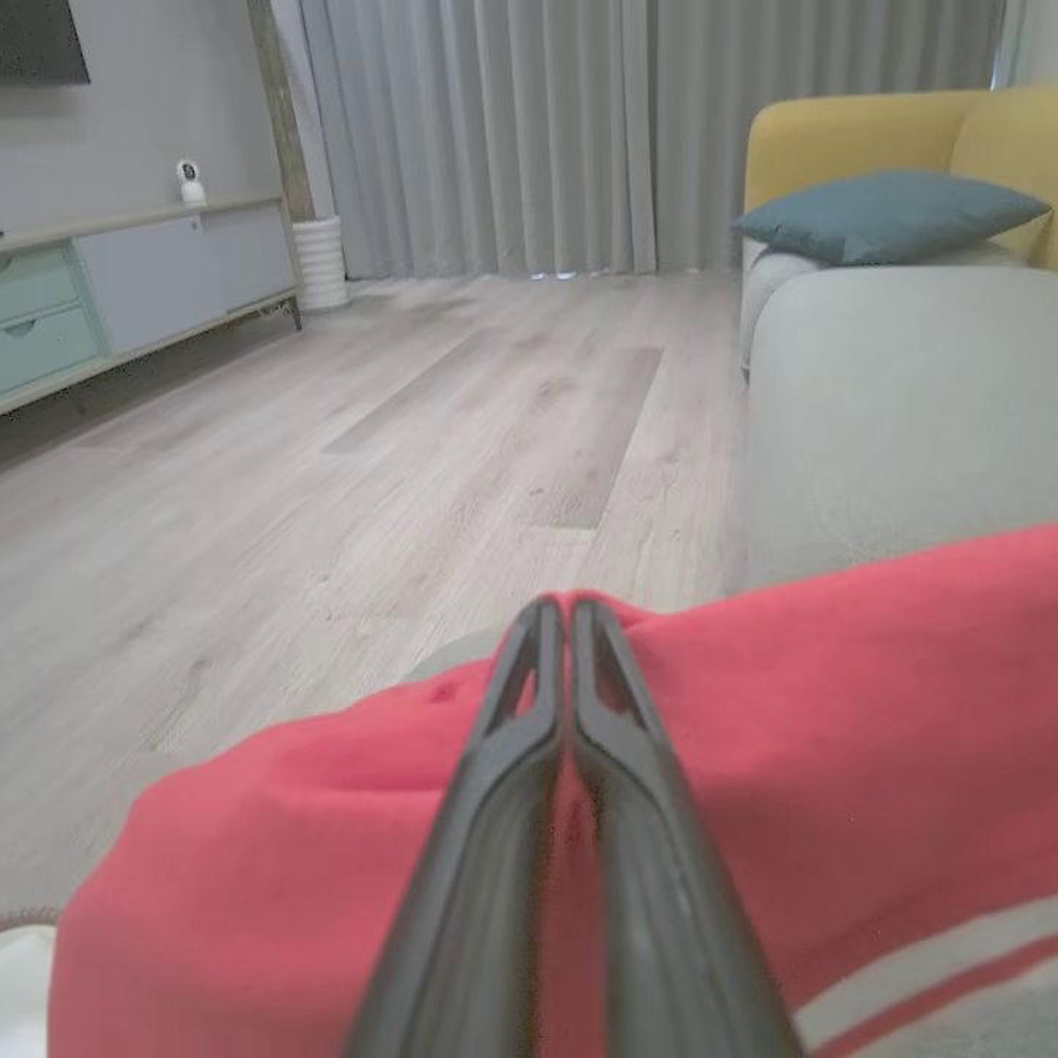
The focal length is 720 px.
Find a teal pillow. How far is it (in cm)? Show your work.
Pixel: (886, 218)
Edge pixels: (735, 223), (1048, 211)
Span in pixels = sqrt((1048 - 735)^2 + (223 - 211)^2) = 313 px
True span: about 64.8 cm
Depth = focal length * true span / span in pixels = 720 * 64.8 / 313 = 149.1 cm
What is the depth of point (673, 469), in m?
1.508
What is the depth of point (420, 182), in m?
3.583
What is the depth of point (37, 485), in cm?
166.2
